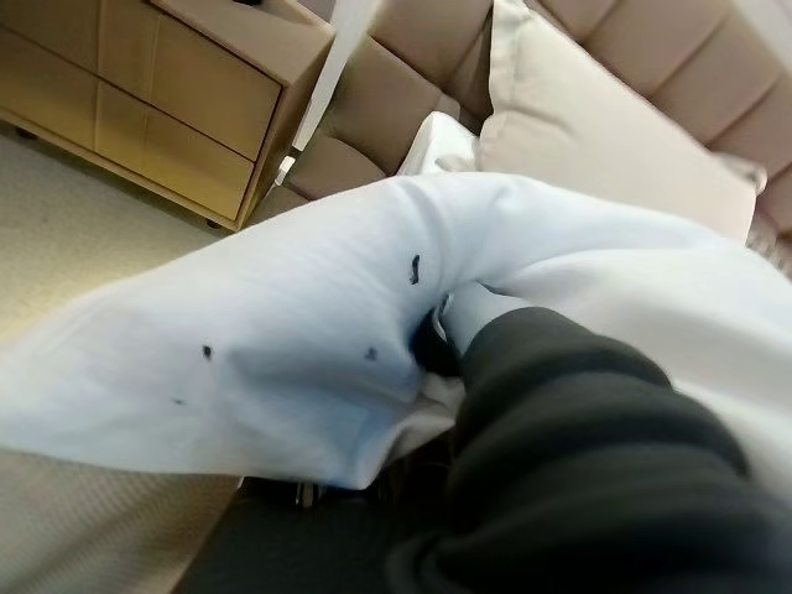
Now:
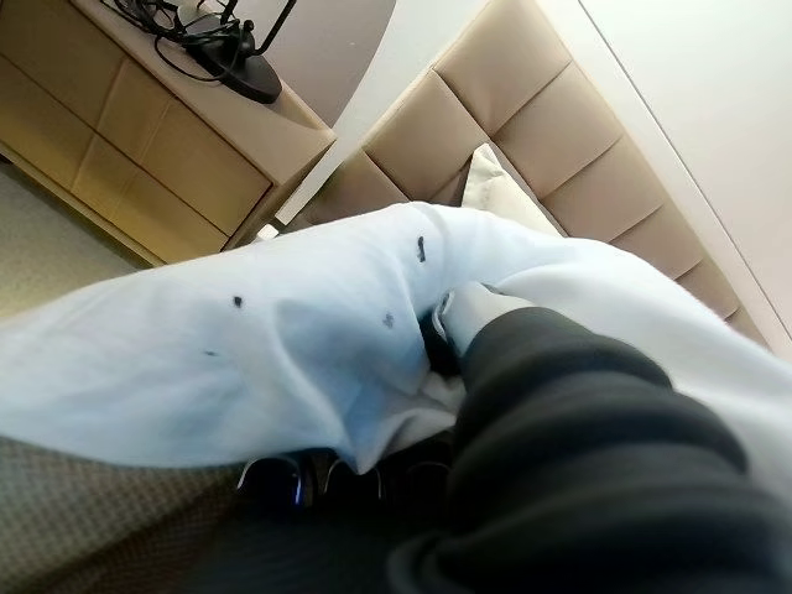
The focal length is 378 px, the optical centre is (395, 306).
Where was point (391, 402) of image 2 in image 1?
moved
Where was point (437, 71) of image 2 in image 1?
out of view
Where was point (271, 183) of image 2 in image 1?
[281, 86]
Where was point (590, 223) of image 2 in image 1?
[645, 57]
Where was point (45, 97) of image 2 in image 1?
[41, 52]
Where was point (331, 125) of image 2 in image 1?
[327, 18]
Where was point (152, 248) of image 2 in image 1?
[185, 192]
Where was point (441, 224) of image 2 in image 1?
moved
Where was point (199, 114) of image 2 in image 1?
[190, 24]
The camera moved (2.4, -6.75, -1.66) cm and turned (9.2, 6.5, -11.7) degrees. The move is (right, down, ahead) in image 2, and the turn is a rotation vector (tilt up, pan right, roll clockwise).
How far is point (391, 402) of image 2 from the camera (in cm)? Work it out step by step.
Same point in image 1: it moved, so can't triangulate
Depth ≈ 9.8 cm
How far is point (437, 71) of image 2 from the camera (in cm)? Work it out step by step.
Same point in image 1: out of view, so can't triangulate
Depth ≈ 71.0 cm
